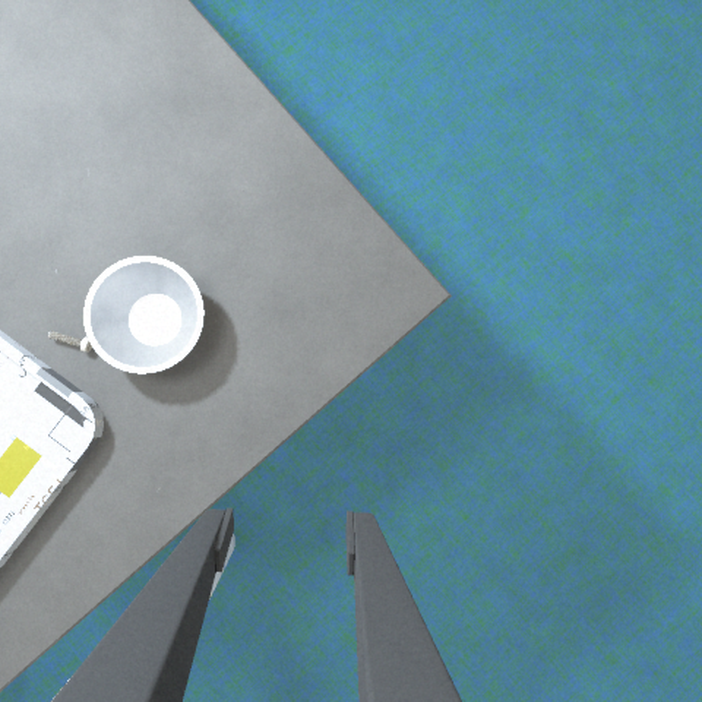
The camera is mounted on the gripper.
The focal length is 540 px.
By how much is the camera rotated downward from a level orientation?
84°.
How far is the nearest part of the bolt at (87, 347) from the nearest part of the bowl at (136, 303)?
16 mm.
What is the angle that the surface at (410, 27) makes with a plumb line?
90°.
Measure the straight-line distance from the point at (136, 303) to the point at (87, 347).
50 mm.
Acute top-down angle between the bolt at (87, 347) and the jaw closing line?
14°.
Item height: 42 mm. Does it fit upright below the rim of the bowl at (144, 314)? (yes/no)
No.
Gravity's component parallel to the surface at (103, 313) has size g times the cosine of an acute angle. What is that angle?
31°.
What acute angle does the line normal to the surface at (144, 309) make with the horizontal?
90°.
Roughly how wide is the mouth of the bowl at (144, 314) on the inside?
79 mm.
